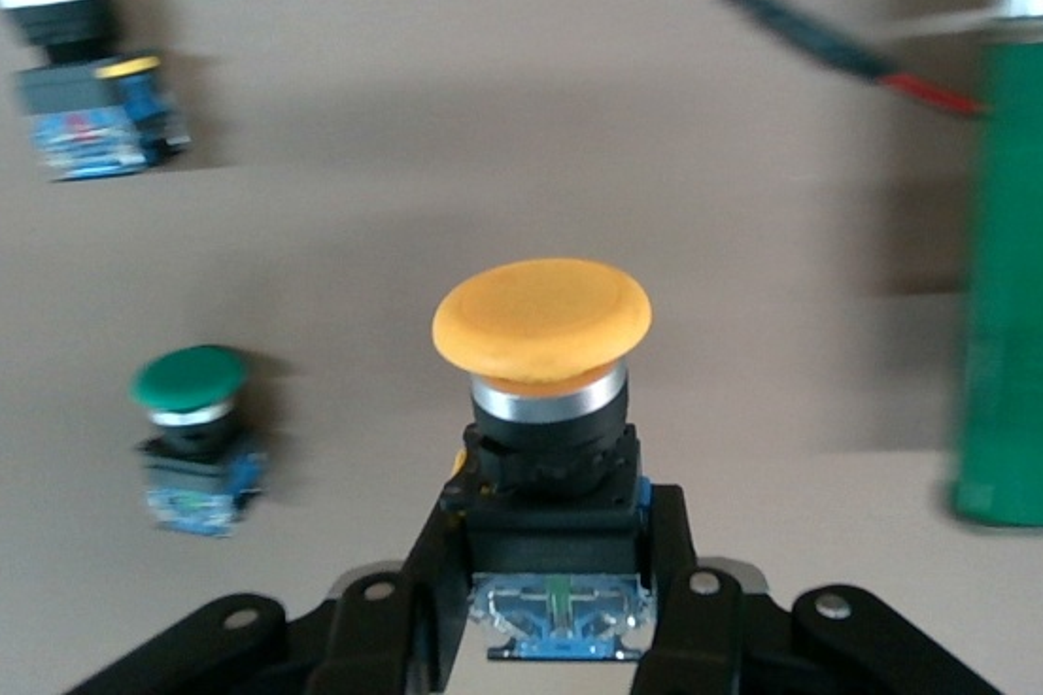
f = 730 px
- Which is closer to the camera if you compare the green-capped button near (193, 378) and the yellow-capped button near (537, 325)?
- Pretty sure it's the yellow-capped button.
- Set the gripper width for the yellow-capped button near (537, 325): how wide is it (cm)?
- About 3.8 centimetres across.
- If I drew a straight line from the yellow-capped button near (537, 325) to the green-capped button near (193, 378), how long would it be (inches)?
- Somewhere around 9.3 inches.
